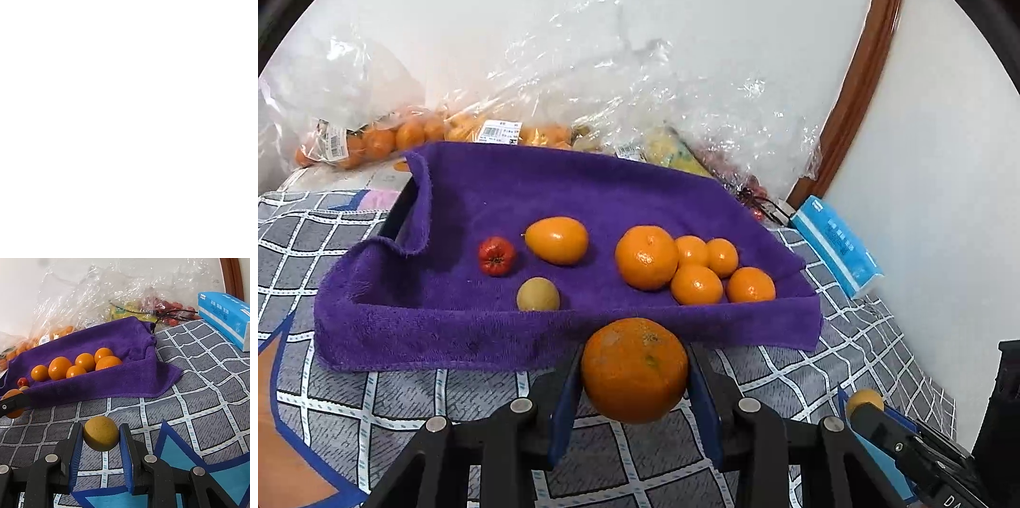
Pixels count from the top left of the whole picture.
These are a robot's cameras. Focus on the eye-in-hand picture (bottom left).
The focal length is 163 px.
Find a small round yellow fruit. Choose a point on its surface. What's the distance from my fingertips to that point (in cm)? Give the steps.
Where the fingertips would meet: pixel (102, 431), depth ~ 12.9 cm
Small round yellow fruit: pixel (101, 433), depth ~ 10.6 cm
Forward = object depth - fingertip depth = 10.6 - 12.9 = -2.3 cm
Right of the fingertips ~ -0.1 cm
Down from the fingertips ~ -0.5 cm
Total distance = sqrt(forward**2 + right**2 + down**2) = sqrt((-2.3)**2 + (-0.1)**2 + (-0.5)**2) = 2.4 cm
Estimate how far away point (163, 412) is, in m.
0.15
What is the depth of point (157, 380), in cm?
18.6
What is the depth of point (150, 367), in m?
0.18
